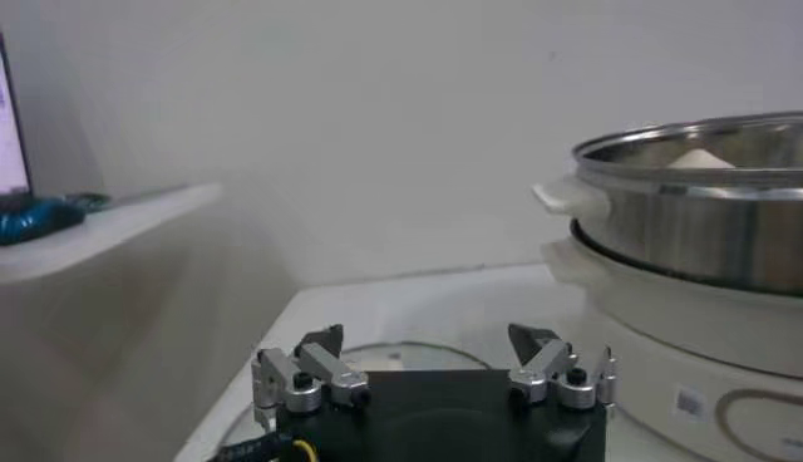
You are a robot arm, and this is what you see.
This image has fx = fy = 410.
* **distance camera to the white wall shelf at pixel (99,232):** 37.3 cm
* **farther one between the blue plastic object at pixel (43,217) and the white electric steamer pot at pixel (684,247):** the blue plastic object
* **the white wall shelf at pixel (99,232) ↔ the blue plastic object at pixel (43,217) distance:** 5.7 cm
